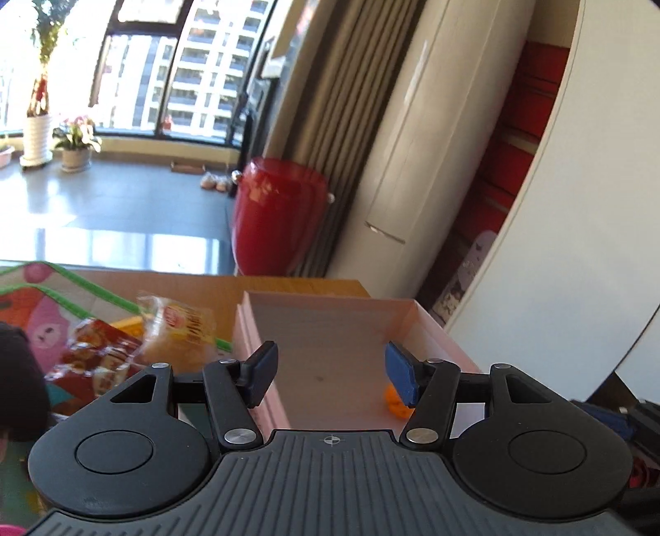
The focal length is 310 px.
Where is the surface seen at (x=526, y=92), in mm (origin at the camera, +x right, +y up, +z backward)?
(666, 618, -774)

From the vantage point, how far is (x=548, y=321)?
575 millimetres

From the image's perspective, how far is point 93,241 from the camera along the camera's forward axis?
3.711 ft

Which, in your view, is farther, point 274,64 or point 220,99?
point 220,99

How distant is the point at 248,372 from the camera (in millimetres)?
97

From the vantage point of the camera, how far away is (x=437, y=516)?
0.04 metres

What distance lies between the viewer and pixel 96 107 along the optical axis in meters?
1.72

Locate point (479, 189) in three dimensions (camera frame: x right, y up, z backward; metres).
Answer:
(0.531, 0.301, -0.995)

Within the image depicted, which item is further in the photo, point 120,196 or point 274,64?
point 120,196

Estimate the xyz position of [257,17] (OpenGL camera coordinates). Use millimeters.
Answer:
(-623, 2122, -1870)

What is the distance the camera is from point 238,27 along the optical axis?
1871mm

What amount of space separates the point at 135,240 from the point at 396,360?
150.9 centimetres

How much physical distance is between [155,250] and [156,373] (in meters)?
1.39

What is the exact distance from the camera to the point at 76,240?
1.09 m

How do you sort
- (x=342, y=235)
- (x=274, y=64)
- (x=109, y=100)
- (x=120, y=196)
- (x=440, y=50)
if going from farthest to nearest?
(x=109, y=100) > (x=120, y=196) > (x=274, y=64) > (x=342, y=235) > (x=440, y=50)

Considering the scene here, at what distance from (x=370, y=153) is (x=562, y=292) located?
2.273ft

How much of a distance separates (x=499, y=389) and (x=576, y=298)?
2.128ft

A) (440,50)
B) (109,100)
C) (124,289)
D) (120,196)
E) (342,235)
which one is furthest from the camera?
(109,100)

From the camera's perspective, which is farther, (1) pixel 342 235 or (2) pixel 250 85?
(2) pixel 250 85

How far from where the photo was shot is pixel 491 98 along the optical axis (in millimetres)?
703

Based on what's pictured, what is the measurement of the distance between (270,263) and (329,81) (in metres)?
0.59

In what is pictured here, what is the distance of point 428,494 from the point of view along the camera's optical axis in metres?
0.04

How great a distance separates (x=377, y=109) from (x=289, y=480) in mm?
1028
